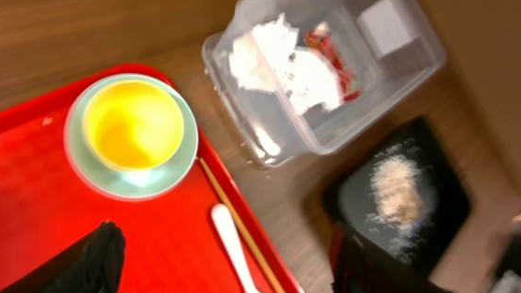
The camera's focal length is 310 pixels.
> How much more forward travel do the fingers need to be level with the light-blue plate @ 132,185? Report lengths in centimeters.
14.6
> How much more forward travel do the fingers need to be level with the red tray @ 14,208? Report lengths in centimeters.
13.6
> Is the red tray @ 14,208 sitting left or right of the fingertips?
left
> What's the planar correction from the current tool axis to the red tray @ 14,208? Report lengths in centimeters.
left by 18.8, down by 10.6
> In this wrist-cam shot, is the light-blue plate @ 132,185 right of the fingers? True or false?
False
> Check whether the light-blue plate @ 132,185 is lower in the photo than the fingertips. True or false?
False
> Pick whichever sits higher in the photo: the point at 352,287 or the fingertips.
The fingertips
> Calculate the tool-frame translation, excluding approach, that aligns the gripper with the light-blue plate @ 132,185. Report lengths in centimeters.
left by 8.4, down by 8.8
